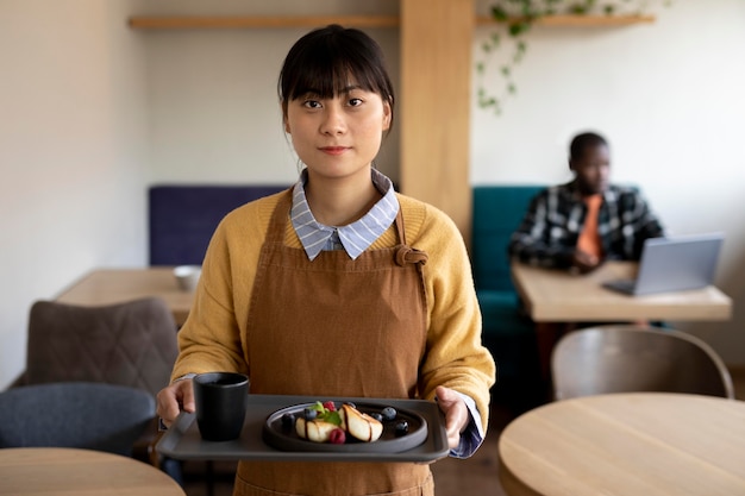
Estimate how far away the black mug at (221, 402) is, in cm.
125.2
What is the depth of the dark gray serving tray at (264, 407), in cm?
127.2
